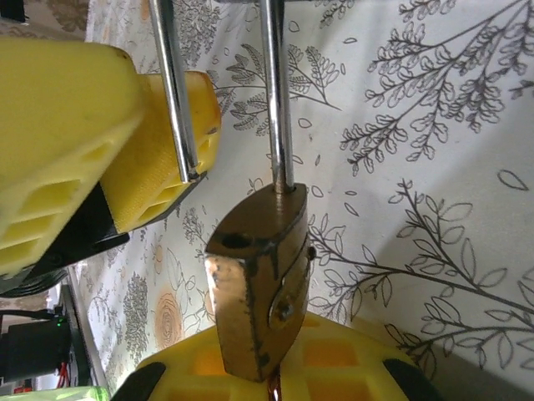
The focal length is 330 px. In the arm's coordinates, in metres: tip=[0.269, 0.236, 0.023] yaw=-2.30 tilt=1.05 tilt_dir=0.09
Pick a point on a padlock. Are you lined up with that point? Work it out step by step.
Padlock: at (259, 284)
Spot straight below the gripper: (304, 319)
Offset right in the image ≈ 0.032 m (measured parallel to the ground, though from here the point appears left of the landing spot)
Offset up in the image ≈ 0.014 m
Image right, in the arm's axes = (cos(yaw), sin(yaw)) = (cos(-2.30), sin(-2.30)) = (-0.666, -0.746)
Image up, in the arm's axes = (-sin(yaw), cos(yaw)) = (0.746, -0.666)
Move = offset right × image right + offset up × image up = 0.032 × (-0.666, -0.746) + 0.014 × (0.746, -0.666) = (-0.011, -0.033) m
Target = tip + move = (0.269, 0.236) + (-0.011, -0.033) = (0.258, 0.203) m
Length of the move = √((-0.011)² + (-0.033)²) = 0.035 m
Lined up (within 0.02 m)? 0.035 ≥ 0.02, so no
